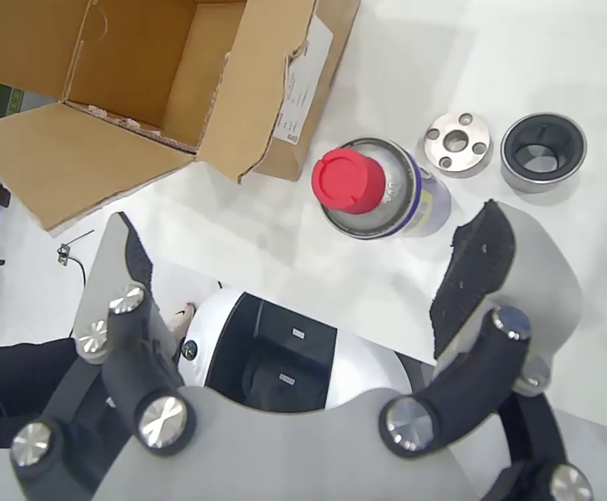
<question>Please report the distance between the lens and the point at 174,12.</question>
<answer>approximately 18.0 inches</answer>
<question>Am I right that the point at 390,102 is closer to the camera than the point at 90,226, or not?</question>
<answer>yes</answer>
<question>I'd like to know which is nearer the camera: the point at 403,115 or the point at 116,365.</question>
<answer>the point at 116,365</answer>
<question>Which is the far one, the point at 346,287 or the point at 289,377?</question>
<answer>the point at 289,377</answer>
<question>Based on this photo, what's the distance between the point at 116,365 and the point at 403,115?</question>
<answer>approximately 13.4 inches</answer>
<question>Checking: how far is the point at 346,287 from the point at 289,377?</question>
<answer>approximately 18.6 inches</answer>
